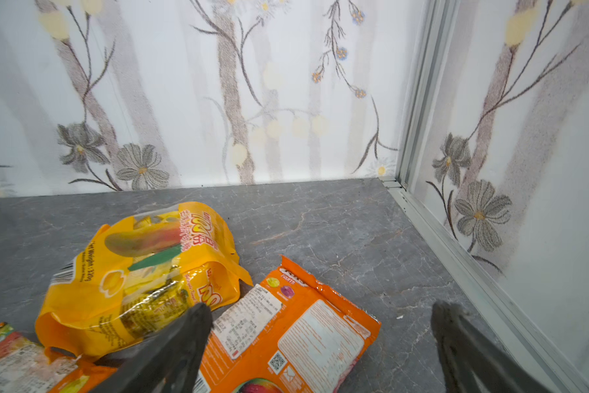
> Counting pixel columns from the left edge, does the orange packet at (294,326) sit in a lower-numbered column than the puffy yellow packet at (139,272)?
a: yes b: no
b
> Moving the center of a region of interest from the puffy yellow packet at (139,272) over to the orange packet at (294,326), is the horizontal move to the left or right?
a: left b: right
b
